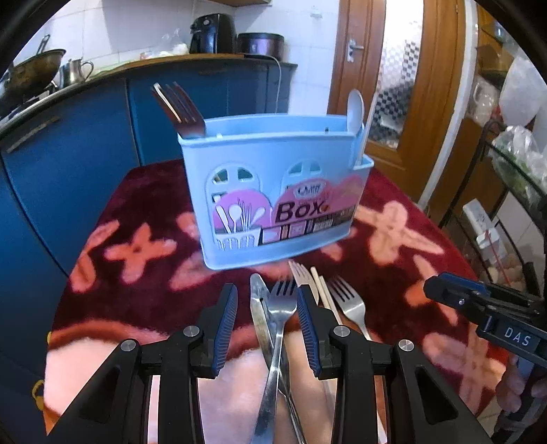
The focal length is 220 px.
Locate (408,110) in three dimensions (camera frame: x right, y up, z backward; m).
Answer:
(0.907, 0.763, -1.109)

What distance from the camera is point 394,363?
2.31 inches

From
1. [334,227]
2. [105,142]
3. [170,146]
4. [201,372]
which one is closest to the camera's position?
[201,372]

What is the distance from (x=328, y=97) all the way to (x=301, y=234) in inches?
57.07

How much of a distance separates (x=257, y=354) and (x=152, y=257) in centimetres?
16.4

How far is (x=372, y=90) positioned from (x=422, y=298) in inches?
57.04

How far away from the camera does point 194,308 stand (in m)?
0.178

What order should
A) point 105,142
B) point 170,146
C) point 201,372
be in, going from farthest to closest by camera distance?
point 170,146 → point 105,142 → point 201,372

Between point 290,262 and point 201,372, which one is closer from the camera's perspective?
point 201,372

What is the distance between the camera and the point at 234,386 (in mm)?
127

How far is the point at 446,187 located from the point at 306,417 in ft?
4.851

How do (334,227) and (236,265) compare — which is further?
(334,227)

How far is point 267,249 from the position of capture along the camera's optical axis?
0.225m

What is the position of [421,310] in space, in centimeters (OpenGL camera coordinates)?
(16.1, -9.3, -18.0)

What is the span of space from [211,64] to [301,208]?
774mm

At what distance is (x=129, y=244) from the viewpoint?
0.773 ft

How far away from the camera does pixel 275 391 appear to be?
12.2 cm

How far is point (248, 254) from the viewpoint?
0.724ft

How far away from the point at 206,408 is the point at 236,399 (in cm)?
2.4

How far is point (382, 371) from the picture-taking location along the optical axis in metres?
0.061

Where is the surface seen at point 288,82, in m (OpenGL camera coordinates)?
(0.113, 0.984, -1.295)

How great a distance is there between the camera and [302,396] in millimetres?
123

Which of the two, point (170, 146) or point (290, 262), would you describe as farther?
point (170, 146)
